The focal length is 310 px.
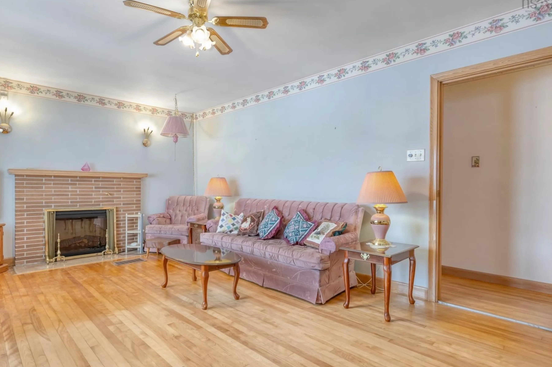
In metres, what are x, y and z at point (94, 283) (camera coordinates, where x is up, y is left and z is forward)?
(-1.14, 2.06, 3.41)

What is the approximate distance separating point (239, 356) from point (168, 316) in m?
0.89

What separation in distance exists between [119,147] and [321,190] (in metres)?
3.46

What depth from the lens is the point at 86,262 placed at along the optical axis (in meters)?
4.40

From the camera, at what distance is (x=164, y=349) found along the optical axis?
6.63 feet

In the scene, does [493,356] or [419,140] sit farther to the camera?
[419,140]

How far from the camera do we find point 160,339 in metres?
2.16

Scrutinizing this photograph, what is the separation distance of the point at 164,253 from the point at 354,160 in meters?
2.32

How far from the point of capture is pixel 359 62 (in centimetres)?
353

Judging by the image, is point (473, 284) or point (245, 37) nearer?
point (245, 37)

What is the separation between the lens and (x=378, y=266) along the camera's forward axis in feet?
11.1

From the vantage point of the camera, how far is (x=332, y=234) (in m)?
3.02

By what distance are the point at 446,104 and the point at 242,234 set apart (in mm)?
3068

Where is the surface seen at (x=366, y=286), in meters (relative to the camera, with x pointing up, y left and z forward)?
(-1.14, -1.00, 3.37)

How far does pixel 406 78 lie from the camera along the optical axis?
3182 millimetres

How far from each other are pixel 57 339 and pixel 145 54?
276 cm

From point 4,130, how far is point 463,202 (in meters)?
5.99

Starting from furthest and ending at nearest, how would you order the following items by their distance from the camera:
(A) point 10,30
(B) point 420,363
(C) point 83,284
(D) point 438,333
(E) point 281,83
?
(E) point 281,83 → (C) point 83,284 → (A) point 10,30 → (D) point 438,333 → (B) point 420,363

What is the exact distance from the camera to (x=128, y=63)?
3512 mm

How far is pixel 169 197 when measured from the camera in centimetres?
557

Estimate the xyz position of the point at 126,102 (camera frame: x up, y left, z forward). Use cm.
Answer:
(138, 253, 513)

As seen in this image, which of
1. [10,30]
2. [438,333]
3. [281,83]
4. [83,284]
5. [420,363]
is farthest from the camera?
[281,83]
